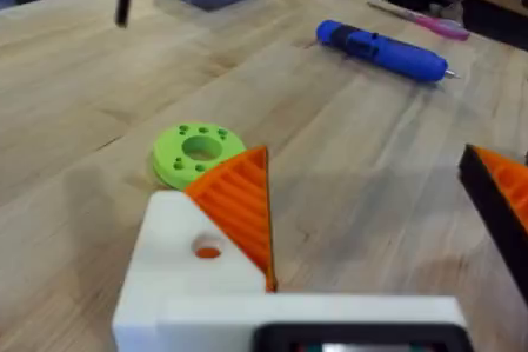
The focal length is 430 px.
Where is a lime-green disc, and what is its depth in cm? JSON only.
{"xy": [196, 145], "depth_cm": 42.6}
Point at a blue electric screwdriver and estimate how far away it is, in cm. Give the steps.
Location: (395, 55)
Edges: (316, 30), (458, 77)
Size in pixels = √((458 - 316)² + (77 - 30)²) = 150 px
True size ≈ 24.0 cm
Depth = focal length × true size / size in pixels = 430 × 24.0 / 150 = 68.8 cm
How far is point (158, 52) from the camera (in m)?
0.580
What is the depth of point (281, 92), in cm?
55.6
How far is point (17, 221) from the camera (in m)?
0.330
